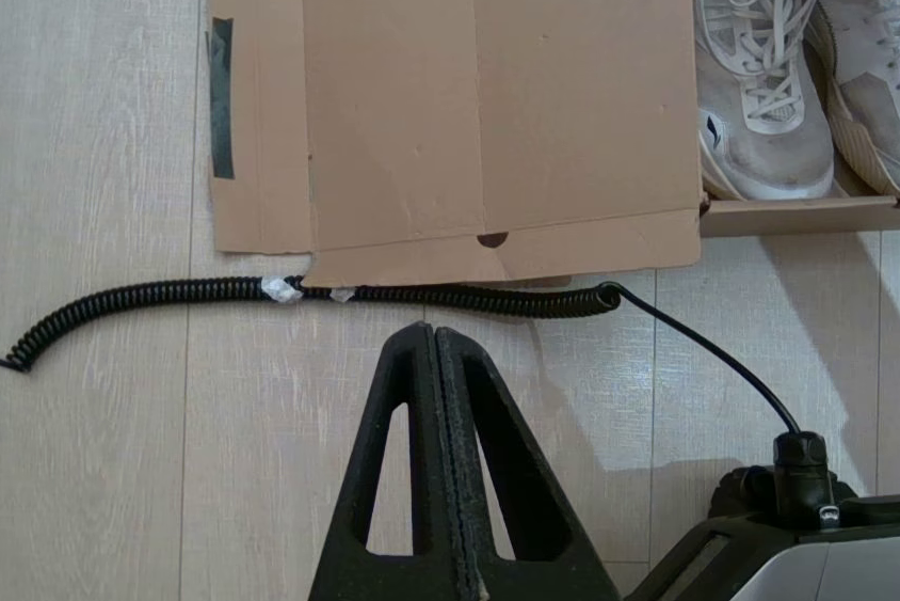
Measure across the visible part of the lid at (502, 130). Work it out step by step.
Real size ≈ 39.5 cm
Edge pixels: (212, 137), (696, 126)
Size in pixels = √((696 - 212)² + (137 - 126)²) = 484 px
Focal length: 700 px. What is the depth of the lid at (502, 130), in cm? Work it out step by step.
Distance from the camera = focal length × real size / size in pixels = 700 × 39.5 / 484 = 57.1 cm
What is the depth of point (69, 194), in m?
0.613
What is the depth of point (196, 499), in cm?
61.3
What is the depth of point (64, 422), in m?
0.613
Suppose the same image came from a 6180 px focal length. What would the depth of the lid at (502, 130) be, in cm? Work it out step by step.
Distance from the camera = focal length × real size / size in pixels = 6180 × 39.5 / 484 = 504.4 cm
